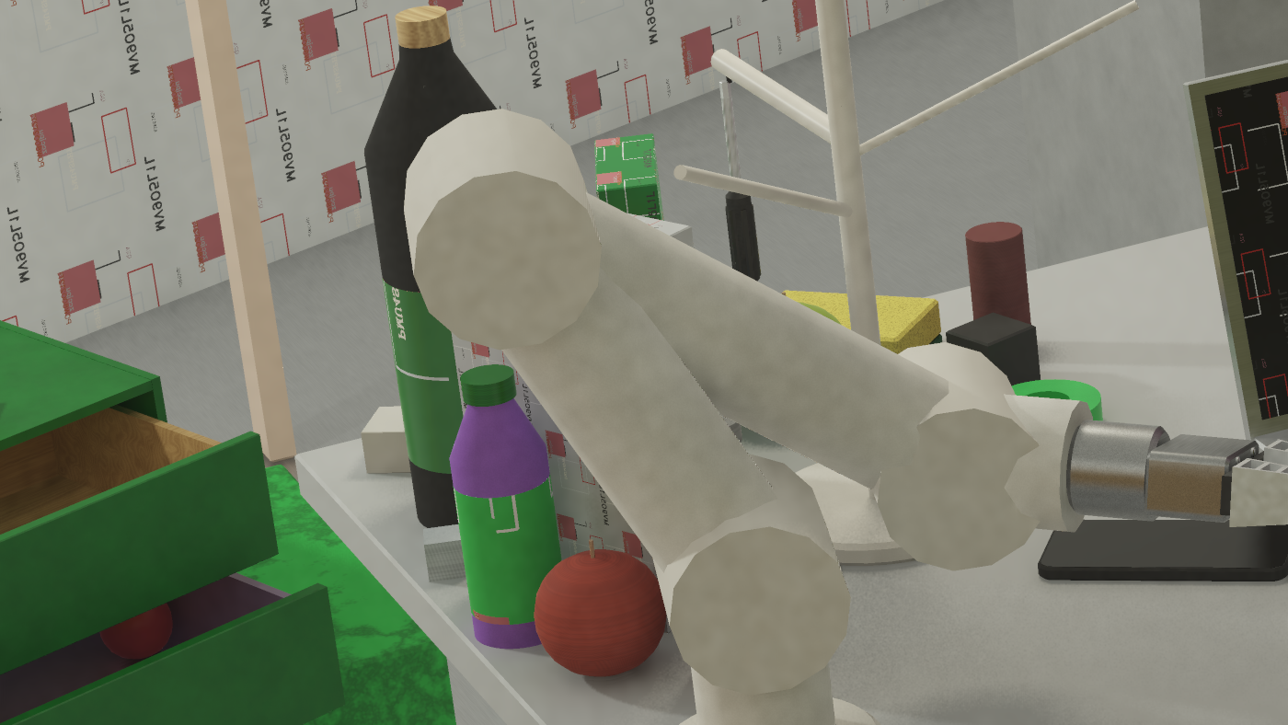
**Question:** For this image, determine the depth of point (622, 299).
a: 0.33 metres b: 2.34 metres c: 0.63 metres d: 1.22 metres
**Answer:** b: 2.34 metres

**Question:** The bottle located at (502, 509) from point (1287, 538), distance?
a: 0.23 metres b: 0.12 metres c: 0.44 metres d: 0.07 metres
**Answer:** c: 0.44 metres

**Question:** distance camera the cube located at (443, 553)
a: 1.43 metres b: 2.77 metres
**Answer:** b: 2.77 metres

